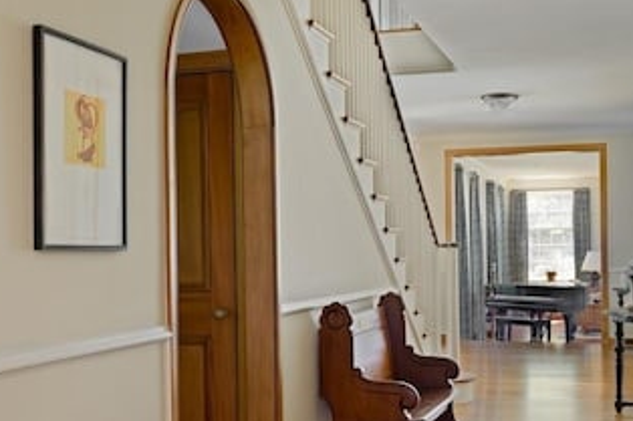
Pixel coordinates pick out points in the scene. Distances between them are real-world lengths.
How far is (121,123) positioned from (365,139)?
2798 mm

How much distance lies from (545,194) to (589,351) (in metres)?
7.48

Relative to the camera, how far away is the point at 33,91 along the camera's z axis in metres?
2.27

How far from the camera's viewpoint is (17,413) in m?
2.17

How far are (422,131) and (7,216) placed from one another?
8.61 m

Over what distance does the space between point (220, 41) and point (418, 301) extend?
3.12 meters

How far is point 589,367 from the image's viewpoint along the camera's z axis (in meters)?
8.24

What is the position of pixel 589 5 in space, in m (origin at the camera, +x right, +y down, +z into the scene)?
(1.56, -1.16, 5.15)

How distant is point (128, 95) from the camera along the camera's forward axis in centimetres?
268

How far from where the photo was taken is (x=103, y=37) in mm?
2574

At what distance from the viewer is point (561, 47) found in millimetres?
6192

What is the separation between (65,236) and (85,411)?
1.61ft

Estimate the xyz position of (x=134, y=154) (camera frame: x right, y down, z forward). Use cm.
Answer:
(-54, -16, 272)

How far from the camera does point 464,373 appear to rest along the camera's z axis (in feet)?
25.2

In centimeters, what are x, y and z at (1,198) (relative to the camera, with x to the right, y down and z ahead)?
(-74, -3, 215)

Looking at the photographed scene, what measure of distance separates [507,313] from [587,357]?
3.03 m

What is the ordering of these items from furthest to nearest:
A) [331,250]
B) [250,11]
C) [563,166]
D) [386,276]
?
[563,166]
[386,276]
[331,250]
[250,11]

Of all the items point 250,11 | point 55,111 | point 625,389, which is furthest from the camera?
point 625,389

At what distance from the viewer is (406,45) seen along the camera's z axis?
22.7 ft

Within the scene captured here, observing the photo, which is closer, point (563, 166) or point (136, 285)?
point (136, 285)

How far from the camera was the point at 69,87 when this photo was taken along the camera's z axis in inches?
94.1

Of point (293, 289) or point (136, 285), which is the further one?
point (293, 289)
